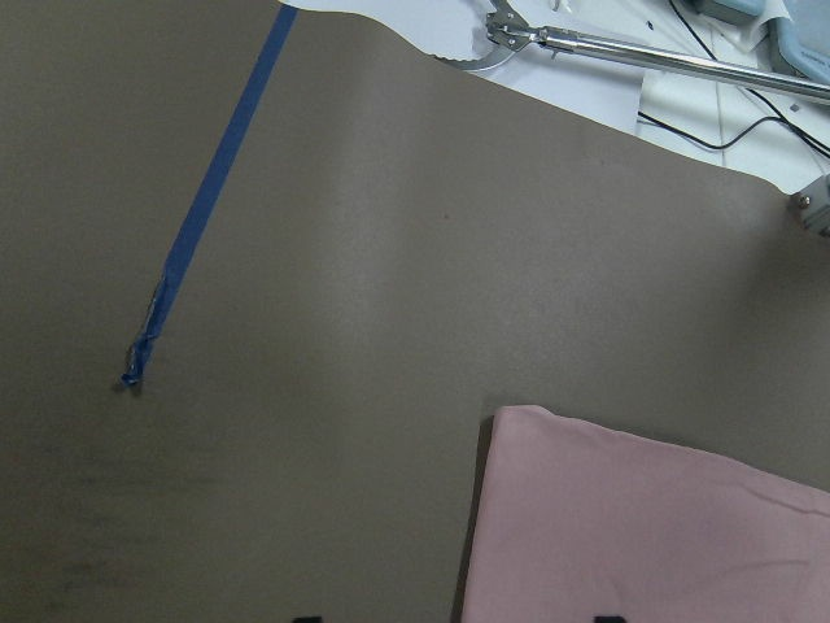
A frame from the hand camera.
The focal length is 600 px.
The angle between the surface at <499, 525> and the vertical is 89 deg.
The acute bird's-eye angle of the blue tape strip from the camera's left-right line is 79 deg.
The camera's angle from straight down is 30 deg.
